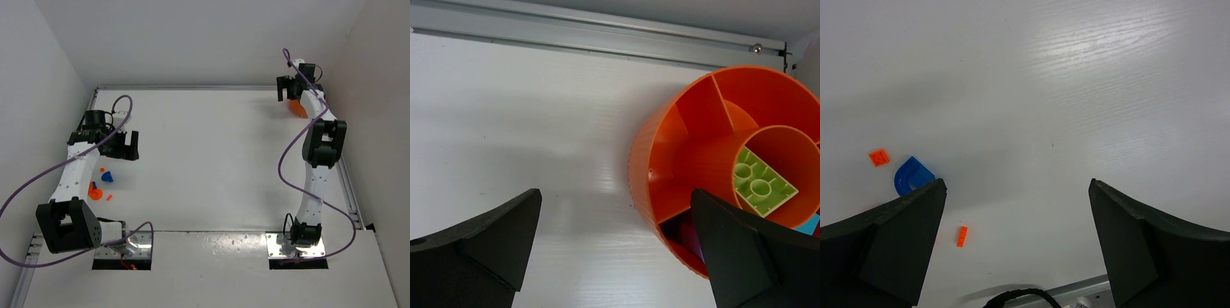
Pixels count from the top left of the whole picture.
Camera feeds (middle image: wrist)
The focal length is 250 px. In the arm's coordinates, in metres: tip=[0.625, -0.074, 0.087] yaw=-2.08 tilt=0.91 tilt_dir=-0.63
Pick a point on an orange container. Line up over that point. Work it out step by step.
Orange container: pixel (665, 160)
Going straight down, the gripper lands at: (601, 183)
Error right in the picture ≈ 0.058 m
Error up in the picture ≈ 0.021 m
Picture right, in the arm's axes = (cos(yaw), sin(yaw)) = (cos(-2.08), sin(-2.08)) = (-0.487, -0.873)
Picture up, in the arm's axes = (-sin(yaw), cos(yaw)) = (0.873, -0.487)
Move = error right · picture right + error up · picture up = 0.058 · (-0.487, -0.873) + 0.021 · (0.873, -0.487) = (-0.010, -0.061) m
New position = tip + move = (0.625, -0.074) + (-0.010, -0.061) = (0.615, -0.135) m
Length of the move = √((-0.010)² + (-0.061)²) = 0.062 m
Lined up already (within 0.02 m)? 0.062 ≥ 0.02, so no
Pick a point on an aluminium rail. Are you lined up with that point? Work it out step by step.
Aluminium rail: pixel (601, 32)
Going straight down, the gripper lands at: (601, 183)
Error right in the picture ≈ 0.003 m
Error up in the picture ≈ 0.159 m
Picture right, in the arm's axes = (cos(yaw), sin(yaw)) = (cos(-2.08), sin(-2.08)) = (-0.487, -0.873)
Picture up, in the arm's axes = (-sin(yaw), cos(yaw)) = (0.873, -0.487)
Move = error right · picture right + error up · picture up = 0.003 · (-0.487, -0.873) + 0.159 · (0.873, -0.487) = (0.137, -0.080) m
New position = tip + move = (0.625, -0.074) + (0.137, -0.080) = (0.762, -0.154) m
Length of the move = √(0.137² + (-0.080)²) = 0.159 m
Lined up (within 0.02 m)? 0.159 ≥ 0.02, so no
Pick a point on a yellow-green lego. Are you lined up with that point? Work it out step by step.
Yellow-green lego: pixel (758, 179)
Going straight down, the gripper lands at: (601, 183)
Error right in the picture ≈ 0.099 m
Error up in the picture ≈ 0.006 m
Picture right, in the arm's axes = (cos(yaw), sin(yaw)) = (cos(-2.08), sin(-2.08)) = (-0.487, -0.873)
Picture up, in the arm's axes = (-sin(yaw), cos(yaw)) = (0.873, -0.487)
Move = error right · picture right + error up · picture up = 0.099 · (-0.487, -0.873) + 0.006 · (0.873, -0.487) = (-0.043, -0.089) m
New position = tip + move = (0.625, -0.074) + (-0.043, -0.089) = (0.582, -0.163) m
Length of the move = √((-0.043)² + (-0.089)²) = 0.099 m
Lined up (within 0.02 m)? 0.099 ≥ 0.02, so no
